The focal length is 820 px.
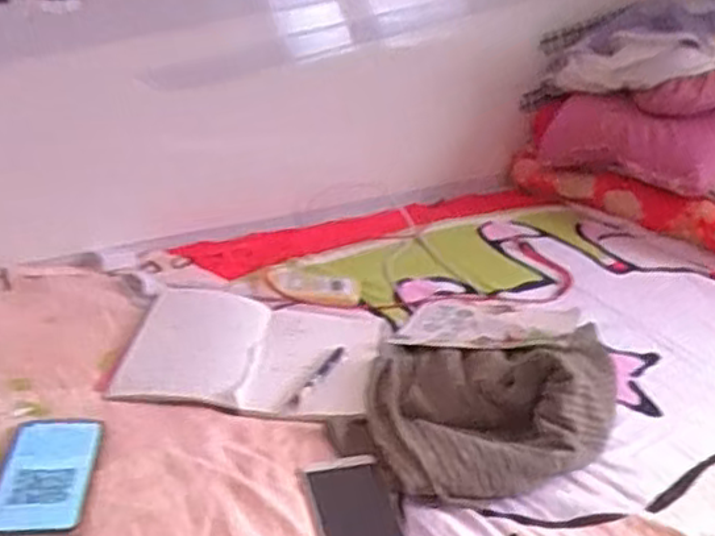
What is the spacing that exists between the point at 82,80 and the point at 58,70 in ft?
0.180

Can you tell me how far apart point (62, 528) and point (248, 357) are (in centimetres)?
27.9

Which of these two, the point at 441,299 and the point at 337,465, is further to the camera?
the point at 441,299

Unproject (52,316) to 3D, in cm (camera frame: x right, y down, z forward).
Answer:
(-33.8, 5.3, 95.0)

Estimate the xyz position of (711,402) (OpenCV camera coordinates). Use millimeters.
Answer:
(401, 152, 903)

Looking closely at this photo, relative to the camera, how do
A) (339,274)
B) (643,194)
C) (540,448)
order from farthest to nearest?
1. (643,194)
2. (339,274)
3. (540,448)

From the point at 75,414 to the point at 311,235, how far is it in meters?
0.507

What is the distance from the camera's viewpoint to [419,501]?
2.406 ft

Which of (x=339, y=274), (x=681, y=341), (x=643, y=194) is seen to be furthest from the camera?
(x=643, y=194)

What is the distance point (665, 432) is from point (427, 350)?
275 mm

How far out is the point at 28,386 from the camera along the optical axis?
85.1cm

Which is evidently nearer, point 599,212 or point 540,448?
point 540,448

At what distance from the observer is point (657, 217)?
1274 millimetres

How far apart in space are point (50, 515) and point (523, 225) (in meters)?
0.846

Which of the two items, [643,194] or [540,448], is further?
[643,194]

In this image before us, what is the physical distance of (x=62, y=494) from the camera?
0.710 metres

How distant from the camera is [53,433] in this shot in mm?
788

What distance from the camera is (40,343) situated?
2.987ft

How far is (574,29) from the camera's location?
4.826 ft

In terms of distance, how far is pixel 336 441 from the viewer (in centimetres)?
82.0

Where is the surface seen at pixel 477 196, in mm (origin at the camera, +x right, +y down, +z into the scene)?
(212, -125, 1423)

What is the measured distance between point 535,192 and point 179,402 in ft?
2.624

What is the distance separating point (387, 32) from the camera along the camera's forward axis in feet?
4.374
